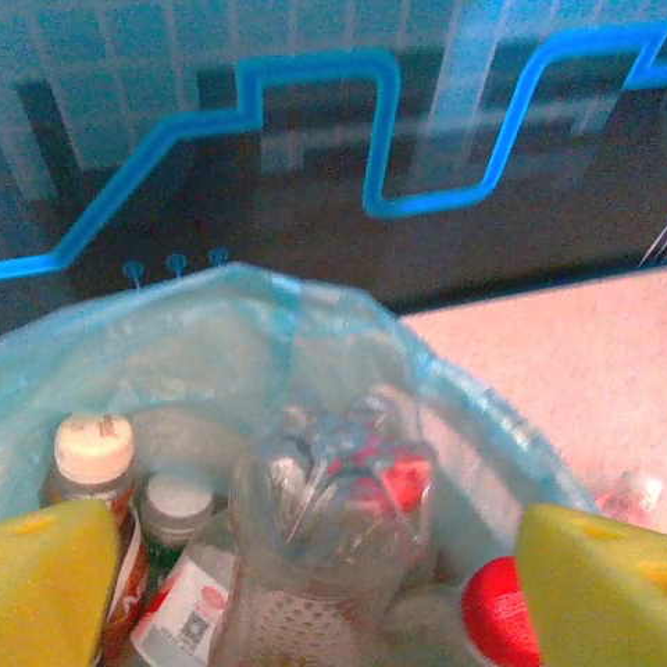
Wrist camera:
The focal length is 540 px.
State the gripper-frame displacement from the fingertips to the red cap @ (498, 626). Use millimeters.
right: 55 millimetres; down: 75 millimetres; forward: 35 millimetres

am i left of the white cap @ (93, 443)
no

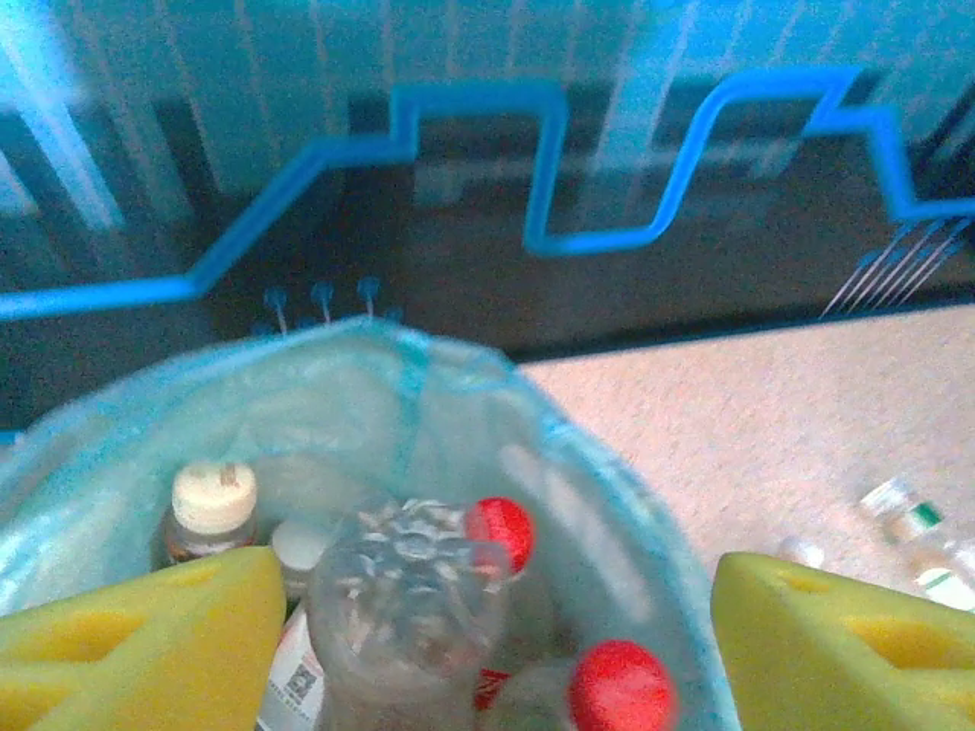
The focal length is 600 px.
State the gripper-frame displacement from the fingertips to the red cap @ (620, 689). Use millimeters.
right: 38 millimetres; down: 93 millimetres; forward: 46 millimetres

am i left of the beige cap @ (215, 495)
no

